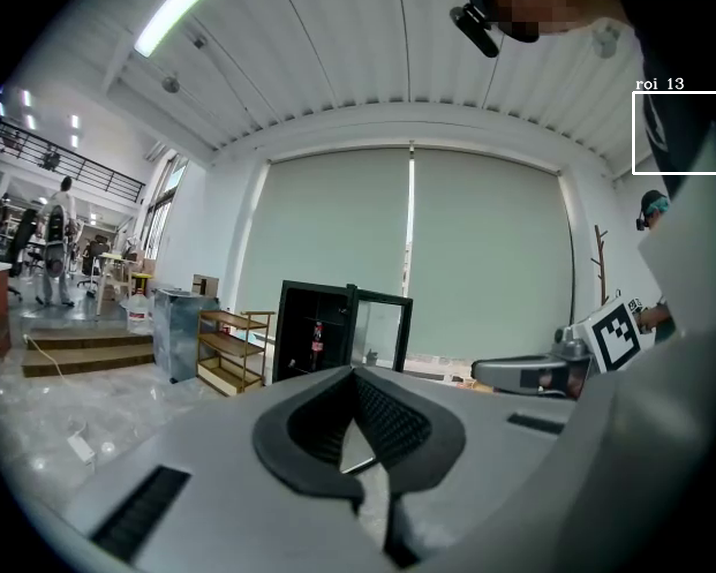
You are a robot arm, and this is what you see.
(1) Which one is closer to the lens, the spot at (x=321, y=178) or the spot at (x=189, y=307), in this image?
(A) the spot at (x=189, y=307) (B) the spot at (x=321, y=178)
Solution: A
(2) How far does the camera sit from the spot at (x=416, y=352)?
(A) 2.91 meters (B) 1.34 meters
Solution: B
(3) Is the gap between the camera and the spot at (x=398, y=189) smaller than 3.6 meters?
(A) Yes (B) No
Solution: A
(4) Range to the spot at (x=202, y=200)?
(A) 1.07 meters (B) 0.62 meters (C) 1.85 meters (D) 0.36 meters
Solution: C
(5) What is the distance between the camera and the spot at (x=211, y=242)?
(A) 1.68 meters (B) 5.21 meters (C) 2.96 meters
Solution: A
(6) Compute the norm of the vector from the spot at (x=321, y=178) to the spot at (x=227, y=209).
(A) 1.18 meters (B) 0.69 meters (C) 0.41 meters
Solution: A
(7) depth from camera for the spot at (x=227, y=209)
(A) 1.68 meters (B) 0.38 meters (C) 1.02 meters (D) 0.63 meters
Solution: A
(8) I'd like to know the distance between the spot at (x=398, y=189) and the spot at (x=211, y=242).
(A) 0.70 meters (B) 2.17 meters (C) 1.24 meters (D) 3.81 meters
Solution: B
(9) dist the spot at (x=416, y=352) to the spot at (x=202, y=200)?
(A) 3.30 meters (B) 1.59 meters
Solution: A
